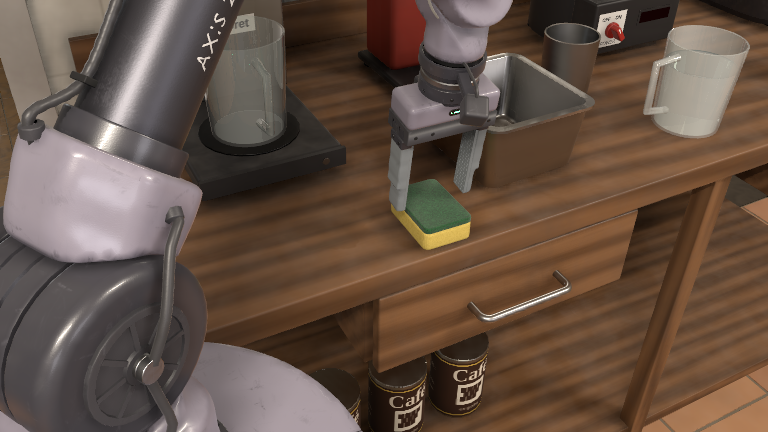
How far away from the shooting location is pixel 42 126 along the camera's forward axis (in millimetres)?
361

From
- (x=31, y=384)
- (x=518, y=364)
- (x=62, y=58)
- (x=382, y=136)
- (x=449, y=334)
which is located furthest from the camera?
(x=518, y=364)

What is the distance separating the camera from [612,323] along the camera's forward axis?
67.41 inches

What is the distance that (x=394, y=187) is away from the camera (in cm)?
84.8

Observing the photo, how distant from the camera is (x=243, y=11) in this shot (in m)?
1.031

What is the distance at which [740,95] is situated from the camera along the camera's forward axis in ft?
3.979

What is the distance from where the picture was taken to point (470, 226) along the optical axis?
0.911 meters

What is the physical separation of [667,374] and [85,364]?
147.2 centimetres

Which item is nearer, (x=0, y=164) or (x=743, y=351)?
(x=743, y=351)

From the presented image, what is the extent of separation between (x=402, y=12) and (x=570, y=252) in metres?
0.461

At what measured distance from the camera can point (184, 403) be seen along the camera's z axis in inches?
17.53

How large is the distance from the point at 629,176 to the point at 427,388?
72.5cm

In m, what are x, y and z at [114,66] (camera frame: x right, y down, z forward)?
(-0.138, -0.077, 0.376)

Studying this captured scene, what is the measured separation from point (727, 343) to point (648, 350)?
426 mm

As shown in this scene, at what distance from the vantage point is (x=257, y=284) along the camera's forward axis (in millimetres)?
819

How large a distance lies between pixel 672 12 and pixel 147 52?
1188 mm

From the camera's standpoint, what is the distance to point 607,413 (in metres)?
1.502

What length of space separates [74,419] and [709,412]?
1746 mm

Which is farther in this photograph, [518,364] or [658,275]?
[658,275]

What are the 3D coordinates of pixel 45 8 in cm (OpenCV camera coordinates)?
(-52.2, -32.0, 112.9)

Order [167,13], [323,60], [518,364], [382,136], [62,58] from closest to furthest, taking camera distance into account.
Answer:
[167,13] → [382,136] → [62,58] → [323,60] → [518,364]

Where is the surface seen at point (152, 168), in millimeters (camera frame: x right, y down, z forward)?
(-121, -25, 382)

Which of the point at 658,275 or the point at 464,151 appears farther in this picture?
the point at 658,275
